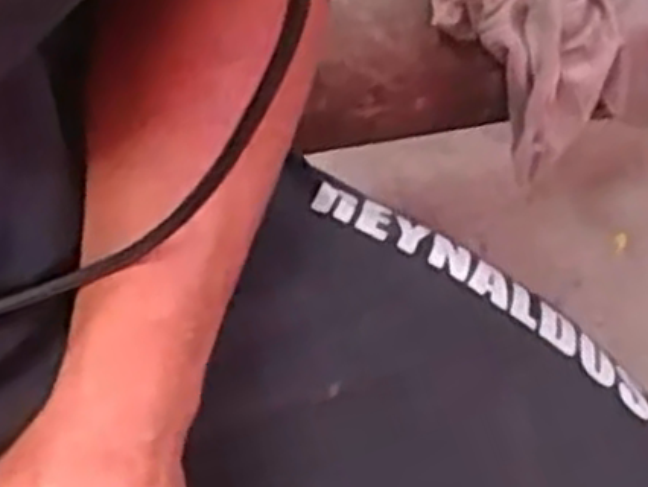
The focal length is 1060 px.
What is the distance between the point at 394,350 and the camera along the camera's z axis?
439 mm

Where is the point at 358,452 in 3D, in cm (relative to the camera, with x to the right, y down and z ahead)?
(1.4, 8.7, 43.8)

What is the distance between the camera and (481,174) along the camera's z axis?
3.014 ft

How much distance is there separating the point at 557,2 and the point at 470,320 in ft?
0.838

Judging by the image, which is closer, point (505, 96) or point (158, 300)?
point (158, 300)

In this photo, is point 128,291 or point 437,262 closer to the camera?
point 128,291

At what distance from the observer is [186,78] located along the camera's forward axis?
1.295 feet

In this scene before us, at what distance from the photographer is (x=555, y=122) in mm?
655

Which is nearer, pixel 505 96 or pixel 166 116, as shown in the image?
pixel 166 116

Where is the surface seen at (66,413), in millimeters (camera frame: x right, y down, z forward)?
(-84, 56, 342)

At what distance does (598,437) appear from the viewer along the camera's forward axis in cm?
44.9

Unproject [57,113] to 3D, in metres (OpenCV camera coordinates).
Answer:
(-0.103, -0.050, 0.406)

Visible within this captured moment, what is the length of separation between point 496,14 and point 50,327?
0.338 m

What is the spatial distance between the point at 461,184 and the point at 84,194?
1.846 feet

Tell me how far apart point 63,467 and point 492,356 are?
0.646 ft

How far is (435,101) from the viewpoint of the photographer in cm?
70.7

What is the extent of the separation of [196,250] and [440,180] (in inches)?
23.27

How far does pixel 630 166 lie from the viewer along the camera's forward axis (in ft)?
3.072

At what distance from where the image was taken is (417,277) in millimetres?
466

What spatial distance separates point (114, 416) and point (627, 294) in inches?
24.56

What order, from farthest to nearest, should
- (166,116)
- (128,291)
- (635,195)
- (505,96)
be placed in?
(635,195) > (505,96) > (166,116) > (128,291)

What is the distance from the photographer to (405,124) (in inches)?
28.48

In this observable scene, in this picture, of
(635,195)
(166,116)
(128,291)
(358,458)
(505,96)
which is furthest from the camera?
(635,195)
